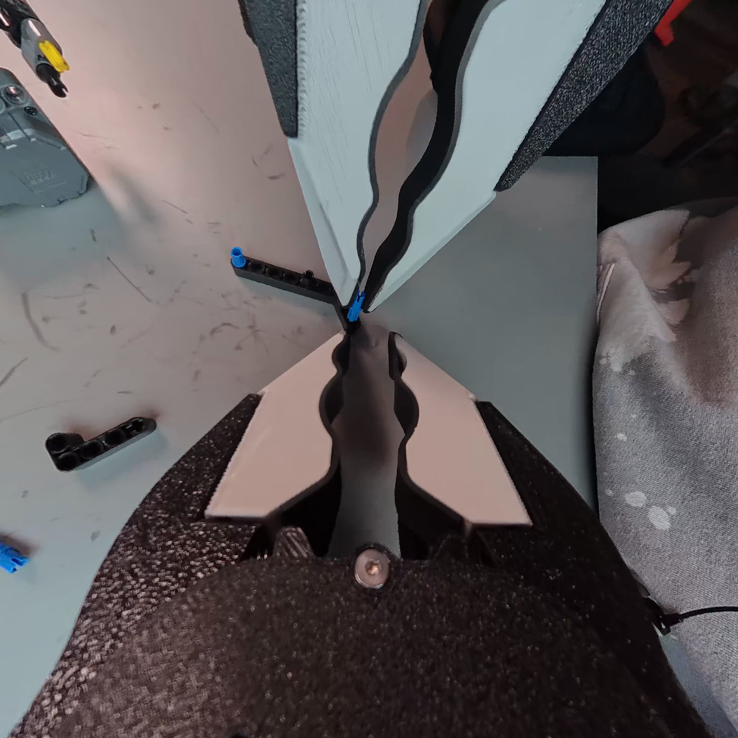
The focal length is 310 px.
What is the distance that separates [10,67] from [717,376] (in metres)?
0.357

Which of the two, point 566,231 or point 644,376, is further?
point 566,231

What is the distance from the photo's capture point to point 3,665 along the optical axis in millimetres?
104

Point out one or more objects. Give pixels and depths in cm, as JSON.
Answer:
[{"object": "loose blue pin", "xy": [12, 555], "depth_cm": 10.7}, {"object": "black L-shaped beam", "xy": [287, 277], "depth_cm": 14.9}]

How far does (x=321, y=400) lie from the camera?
9.4cm

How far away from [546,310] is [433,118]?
14.1 cm

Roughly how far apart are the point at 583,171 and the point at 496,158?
19.4 cm

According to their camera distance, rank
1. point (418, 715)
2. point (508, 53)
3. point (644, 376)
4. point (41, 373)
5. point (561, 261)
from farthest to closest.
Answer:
point (561, 261), point (644, 376), point (41, 373), point (508, 53), point (418, 715)

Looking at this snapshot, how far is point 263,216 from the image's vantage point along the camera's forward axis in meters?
0.158

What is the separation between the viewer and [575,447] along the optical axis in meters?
0.174

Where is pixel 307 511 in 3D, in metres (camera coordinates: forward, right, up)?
(0.069, -0.014, -0.032)

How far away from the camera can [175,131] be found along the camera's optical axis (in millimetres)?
155

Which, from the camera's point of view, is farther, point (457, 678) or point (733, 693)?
point (733, 693)

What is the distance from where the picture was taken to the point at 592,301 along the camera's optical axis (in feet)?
0.648

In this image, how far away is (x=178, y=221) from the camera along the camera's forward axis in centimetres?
14.7

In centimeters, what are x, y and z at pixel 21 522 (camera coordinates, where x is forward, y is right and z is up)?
(11.2, -12.6, -5.6)

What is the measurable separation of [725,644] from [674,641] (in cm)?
1.9

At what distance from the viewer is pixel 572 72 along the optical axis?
0.074m
